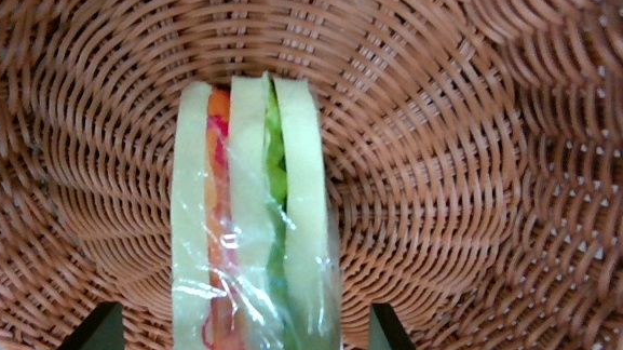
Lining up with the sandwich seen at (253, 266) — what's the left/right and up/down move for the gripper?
4 mm to the right, 30 mm up
